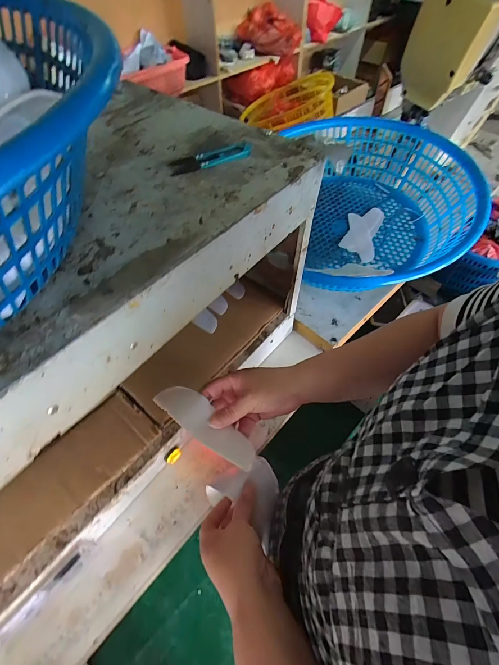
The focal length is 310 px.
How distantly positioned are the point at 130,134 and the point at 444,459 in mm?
499

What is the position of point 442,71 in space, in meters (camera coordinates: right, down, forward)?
(0.402, -0.545, 0.651)

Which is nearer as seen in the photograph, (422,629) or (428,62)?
(422,629)

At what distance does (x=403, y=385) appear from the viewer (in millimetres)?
248

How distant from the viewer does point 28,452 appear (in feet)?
0.84

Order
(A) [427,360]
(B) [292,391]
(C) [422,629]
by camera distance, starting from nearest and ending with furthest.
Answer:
(C) [422,629] → (A) [427,360] → (B) [292,391]

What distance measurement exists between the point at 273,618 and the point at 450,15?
904mm

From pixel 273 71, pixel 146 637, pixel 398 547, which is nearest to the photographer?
pixel 398 547

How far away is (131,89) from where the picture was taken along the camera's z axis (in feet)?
1.66

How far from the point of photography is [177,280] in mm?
289

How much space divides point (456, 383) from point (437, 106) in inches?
30.48

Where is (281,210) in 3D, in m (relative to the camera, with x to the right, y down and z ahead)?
(0.037, -0.144, 0.367)

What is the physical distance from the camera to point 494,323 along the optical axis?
0.21 meters

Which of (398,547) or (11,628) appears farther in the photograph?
(11,628)

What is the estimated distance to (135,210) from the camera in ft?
1.05

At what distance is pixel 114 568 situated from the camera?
46.1 centimetres

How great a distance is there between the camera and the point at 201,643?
2.946 ft

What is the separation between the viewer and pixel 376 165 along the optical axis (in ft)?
2.73

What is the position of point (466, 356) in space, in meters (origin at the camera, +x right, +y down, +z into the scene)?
(0.150, 0.017, 0.217)

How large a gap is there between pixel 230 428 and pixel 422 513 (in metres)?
0.23

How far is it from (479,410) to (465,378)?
0.02 m

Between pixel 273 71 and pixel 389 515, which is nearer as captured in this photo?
pixel 389 515

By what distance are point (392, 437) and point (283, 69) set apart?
2863 mm
